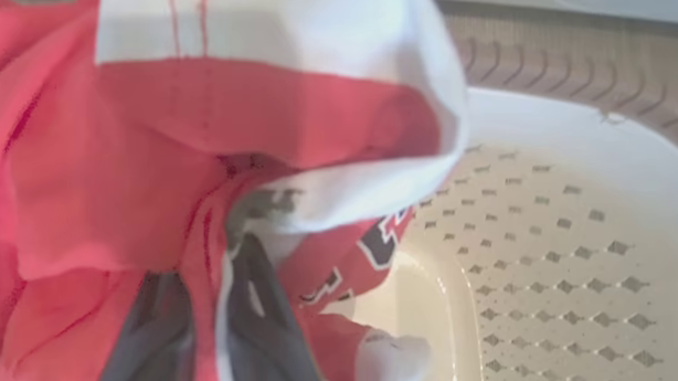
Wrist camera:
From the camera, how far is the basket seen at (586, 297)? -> roughly 20.5 cm
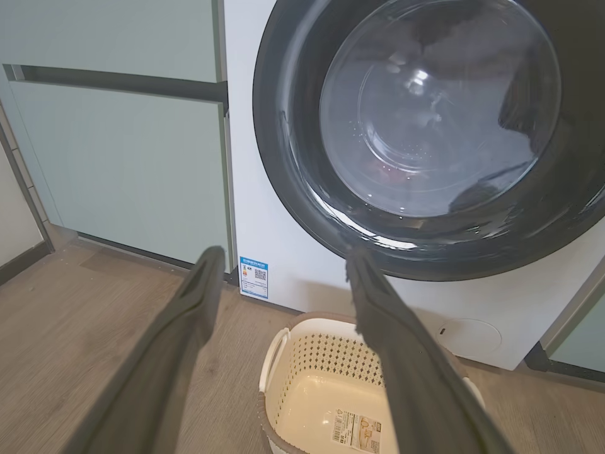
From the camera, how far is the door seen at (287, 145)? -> roughly 47.5 cm
